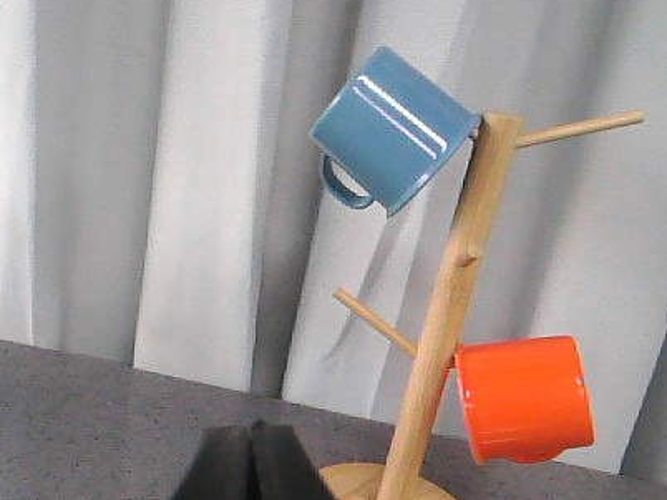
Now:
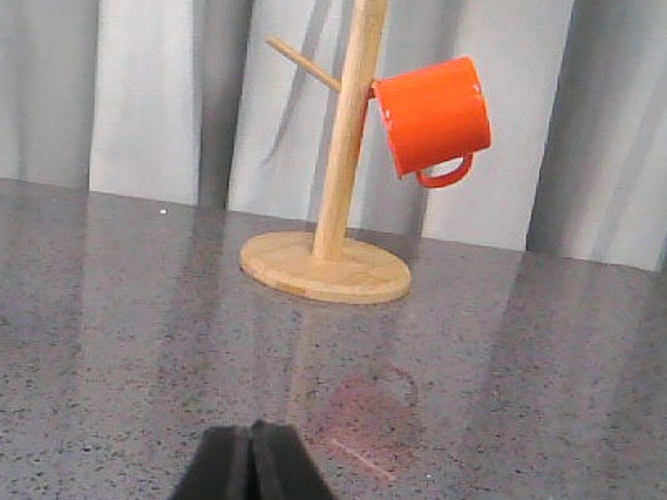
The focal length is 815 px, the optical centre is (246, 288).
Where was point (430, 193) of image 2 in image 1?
hidden
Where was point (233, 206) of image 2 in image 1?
[288, 395]
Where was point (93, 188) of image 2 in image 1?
[138, 364]
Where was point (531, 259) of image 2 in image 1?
[626, 495]
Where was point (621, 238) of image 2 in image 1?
out of view
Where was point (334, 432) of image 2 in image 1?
out of view
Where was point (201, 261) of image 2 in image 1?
out of view
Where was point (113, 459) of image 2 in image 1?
out of view
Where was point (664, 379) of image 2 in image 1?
out of view
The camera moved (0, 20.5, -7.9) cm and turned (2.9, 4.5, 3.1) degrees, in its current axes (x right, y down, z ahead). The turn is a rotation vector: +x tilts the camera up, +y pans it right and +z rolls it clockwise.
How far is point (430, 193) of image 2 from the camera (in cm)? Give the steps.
Match in image 1: hidden, so can't triangulate
Depth ≈ 75.1 cm
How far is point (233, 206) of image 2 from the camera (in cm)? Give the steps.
Match in image 1: (288, 395)
Lens distortion: small
With the camera's turn undone = (288, 395) rotated by (-2.9, -4.5, -3.1) degrees = (231, 436)
Disparity in y = 436 − 206 = 230 px
Pixels from centre = 436 − 288 = 148 px
Depth = (focal length × move down − pixels from centre × move ahead) / disparity = (815 × 20.5 − 148 × (-7.9)) / 230 = (16707.5 − (-1169.2)) / 230 = 17876.7 / 230 = 77.7 cm
